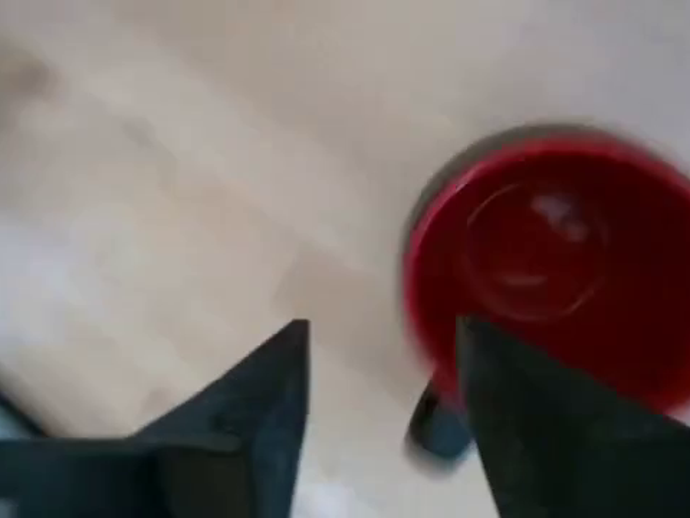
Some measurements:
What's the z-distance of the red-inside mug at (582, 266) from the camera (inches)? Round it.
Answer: approx. 8 in
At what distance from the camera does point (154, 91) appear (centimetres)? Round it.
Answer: approx. 27 cm
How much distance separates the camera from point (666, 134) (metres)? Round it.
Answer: approx. 0.20 m
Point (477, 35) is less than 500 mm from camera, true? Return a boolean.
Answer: true
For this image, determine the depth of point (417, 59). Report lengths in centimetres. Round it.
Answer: approx. 22 cm
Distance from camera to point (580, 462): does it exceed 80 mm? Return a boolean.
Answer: false
